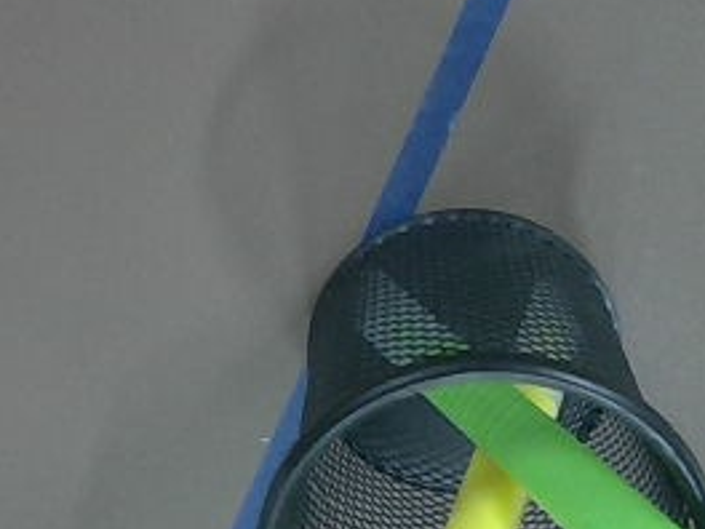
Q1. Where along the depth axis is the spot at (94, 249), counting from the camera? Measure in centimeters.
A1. 32.5

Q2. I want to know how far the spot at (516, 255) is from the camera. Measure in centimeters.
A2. 29.5

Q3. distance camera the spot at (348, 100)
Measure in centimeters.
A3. 30.7

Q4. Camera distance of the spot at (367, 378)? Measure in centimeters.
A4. 24.0

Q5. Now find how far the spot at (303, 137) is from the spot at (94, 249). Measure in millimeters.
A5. 63

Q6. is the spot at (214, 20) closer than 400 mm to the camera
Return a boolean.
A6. true

